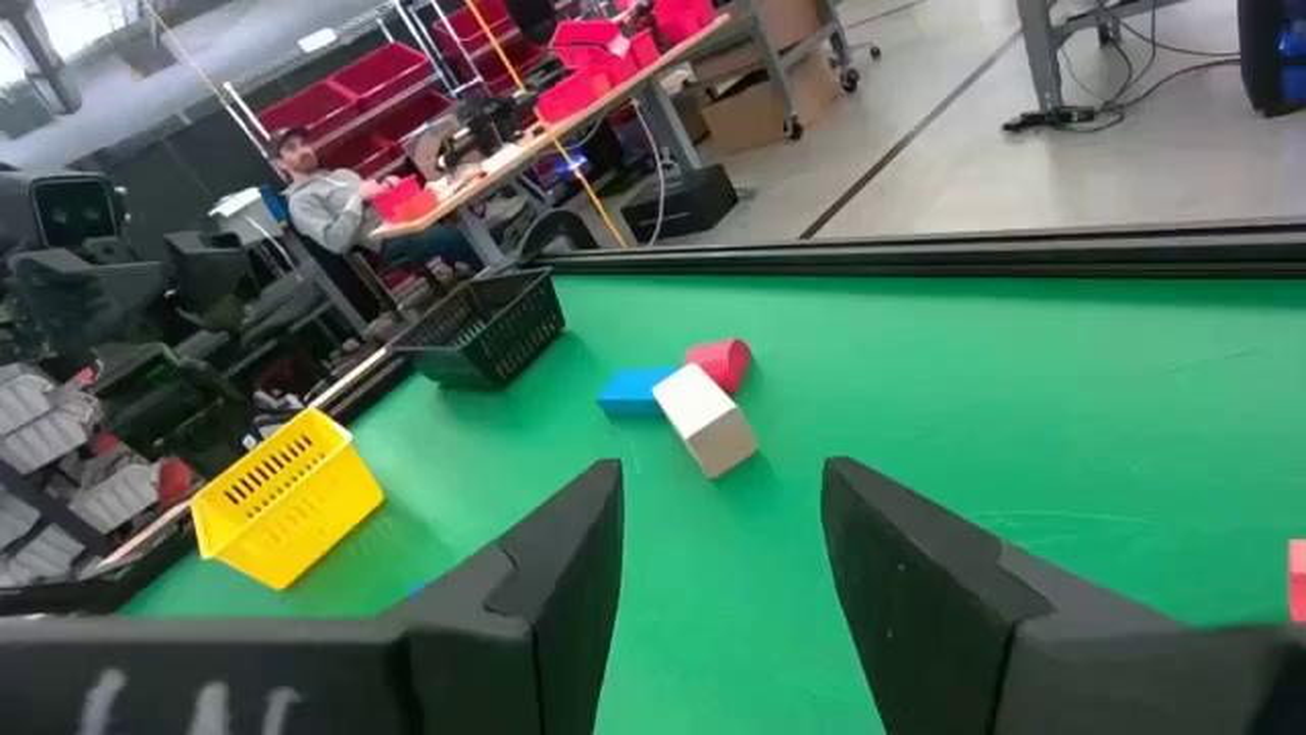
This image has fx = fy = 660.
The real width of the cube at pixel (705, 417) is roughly 3.2 cm.
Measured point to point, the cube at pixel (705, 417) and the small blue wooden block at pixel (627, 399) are 9.2 cm apart.
